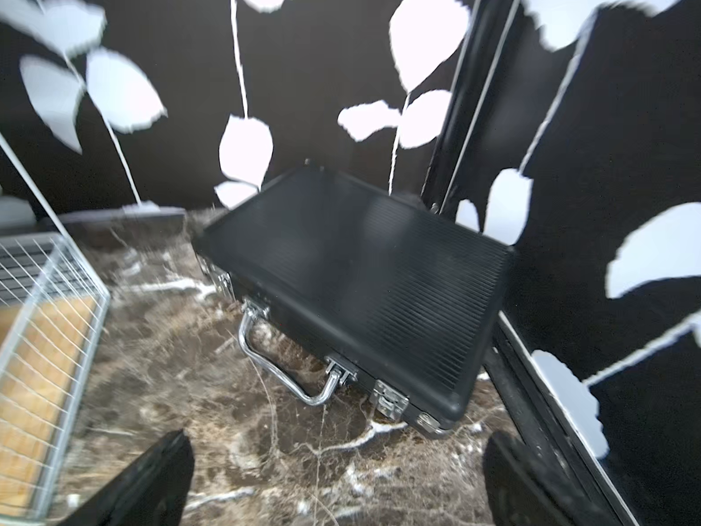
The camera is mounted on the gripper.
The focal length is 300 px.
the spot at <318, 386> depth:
0.278 meters
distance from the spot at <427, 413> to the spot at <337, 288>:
0.121 meters
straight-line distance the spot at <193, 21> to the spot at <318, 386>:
0.378 meters
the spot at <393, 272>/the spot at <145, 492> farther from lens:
the spot at <393, 272>
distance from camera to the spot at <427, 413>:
0.229 meters
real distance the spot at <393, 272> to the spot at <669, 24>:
0.261 meters
